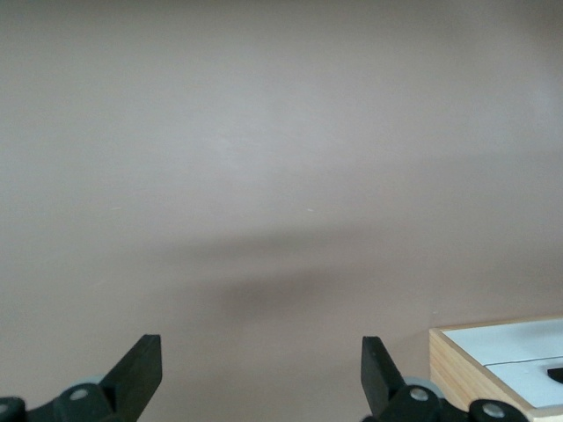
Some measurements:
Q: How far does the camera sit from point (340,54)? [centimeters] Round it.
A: 49 cm
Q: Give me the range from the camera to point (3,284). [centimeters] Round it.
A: 49 cm
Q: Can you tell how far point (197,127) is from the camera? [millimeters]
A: 483 mm
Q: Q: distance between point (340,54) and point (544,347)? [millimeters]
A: 508 mm
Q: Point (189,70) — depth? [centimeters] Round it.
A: 47 cm
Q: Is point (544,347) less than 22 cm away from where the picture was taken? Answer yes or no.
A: no
